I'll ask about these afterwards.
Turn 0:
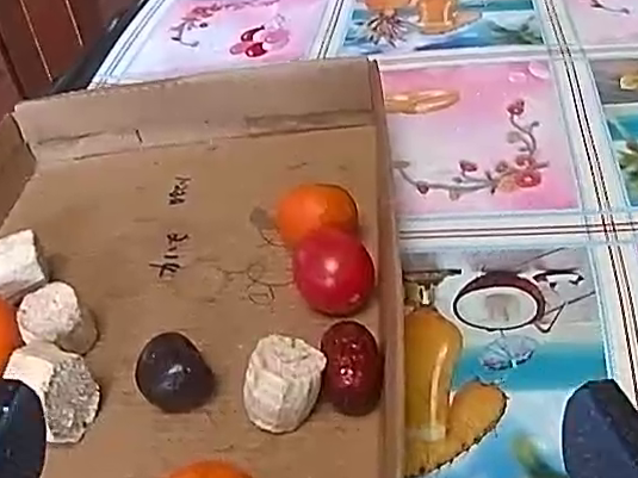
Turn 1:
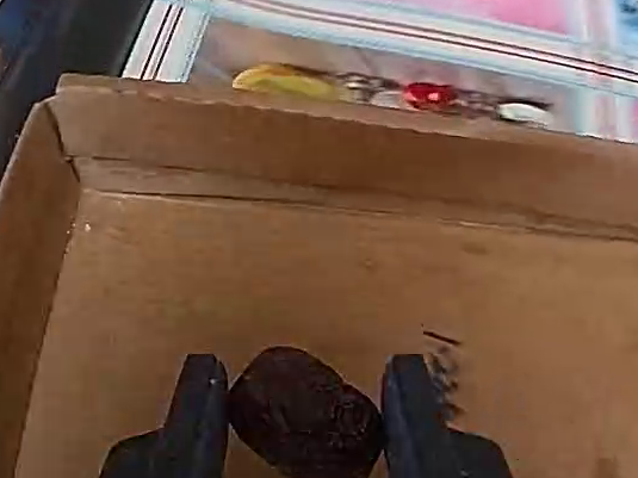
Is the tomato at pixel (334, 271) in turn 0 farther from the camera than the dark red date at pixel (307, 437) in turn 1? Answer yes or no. Yes.
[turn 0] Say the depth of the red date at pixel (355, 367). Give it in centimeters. 22.5 centimetres.
